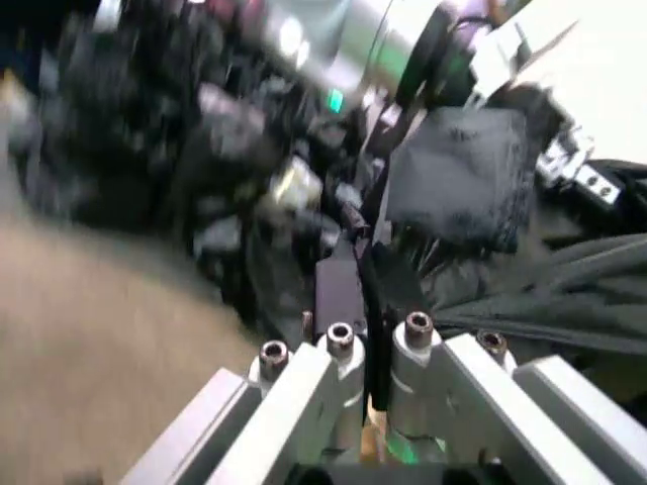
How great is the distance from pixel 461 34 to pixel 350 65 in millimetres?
84

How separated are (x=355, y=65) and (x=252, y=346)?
504 mm

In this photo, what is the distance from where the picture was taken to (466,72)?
0.777 feet

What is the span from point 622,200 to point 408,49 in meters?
0.171

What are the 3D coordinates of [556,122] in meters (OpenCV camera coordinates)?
(0.166, -0.065, 0.227)

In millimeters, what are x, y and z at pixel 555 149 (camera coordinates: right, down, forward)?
(169, -52, 232)

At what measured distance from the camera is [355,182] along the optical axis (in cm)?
90.5

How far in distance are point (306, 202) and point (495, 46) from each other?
0.606 metres

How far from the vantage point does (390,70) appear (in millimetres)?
256

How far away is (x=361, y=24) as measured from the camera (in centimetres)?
25.1

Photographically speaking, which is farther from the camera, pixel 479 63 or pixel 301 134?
pixel 301 134

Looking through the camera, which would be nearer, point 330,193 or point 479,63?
point 479,63

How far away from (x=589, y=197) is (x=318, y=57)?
0.218 meters

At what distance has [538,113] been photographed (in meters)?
0.226

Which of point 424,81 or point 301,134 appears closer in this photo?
point 424,81

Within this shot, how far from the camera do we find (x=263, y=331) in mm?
681

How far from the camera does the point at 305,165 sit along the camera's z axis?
0.852 meters

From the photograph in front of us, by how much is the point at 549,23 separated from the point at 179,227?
0.714m

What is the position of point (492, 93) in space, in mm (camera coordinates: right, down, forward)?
(125, -82, 235)

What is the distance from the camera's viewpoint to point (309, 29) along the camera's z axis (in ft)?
0.888

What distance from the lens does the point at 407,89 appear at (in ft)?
0.849
